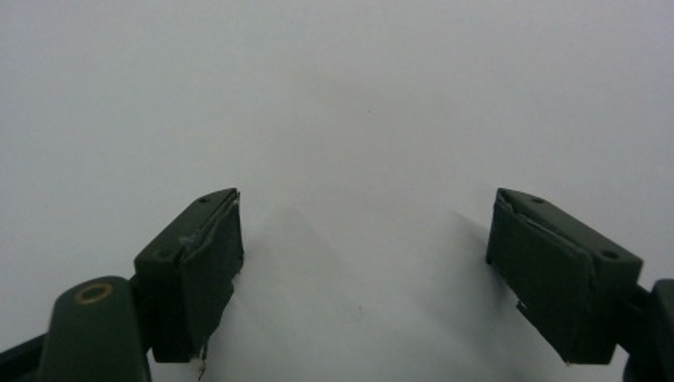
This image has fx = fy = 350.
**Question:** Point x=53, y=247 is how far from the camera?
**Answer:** about 106 millimeters

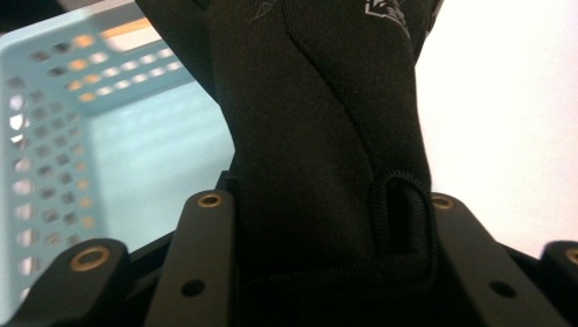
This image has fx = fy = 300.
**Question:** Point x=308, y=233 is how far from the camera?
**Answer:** about 70 millimeters

